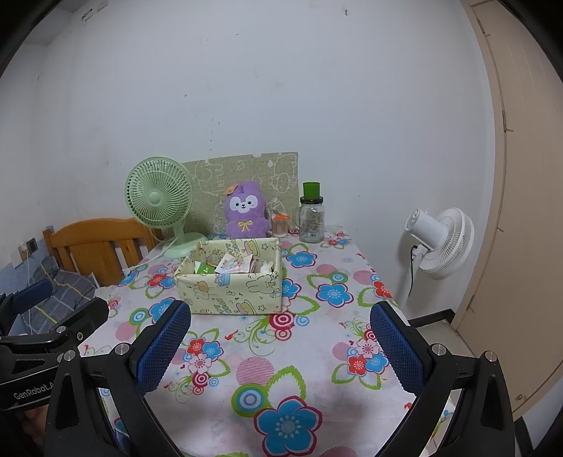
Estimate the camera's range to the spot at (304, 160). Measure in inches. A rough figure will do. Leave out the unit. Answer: 28
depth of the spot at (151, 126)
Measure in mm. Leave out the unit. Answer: 633
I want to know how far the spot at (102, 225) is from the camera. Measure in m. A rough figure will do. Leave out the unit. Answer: 0.74
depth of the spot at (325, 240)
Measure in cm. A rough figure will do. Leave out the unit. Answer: 71
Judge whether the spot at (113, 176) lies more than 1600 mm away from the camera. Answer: no
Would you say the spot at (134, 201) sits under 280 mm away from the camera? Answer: no
